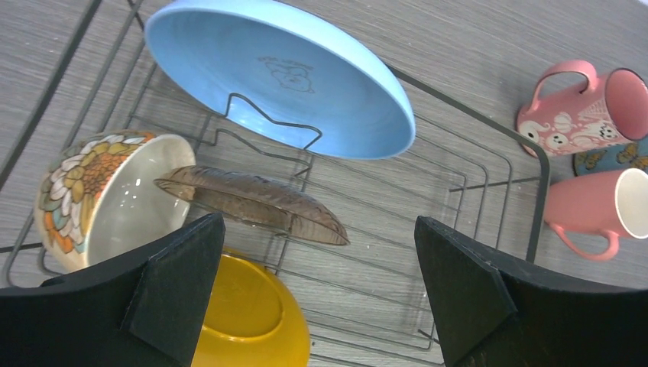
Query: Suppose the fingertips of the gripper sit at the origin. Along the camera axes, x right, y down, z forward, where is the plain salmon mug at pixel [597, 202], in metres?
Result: (0.327, 0.003, 0.237)
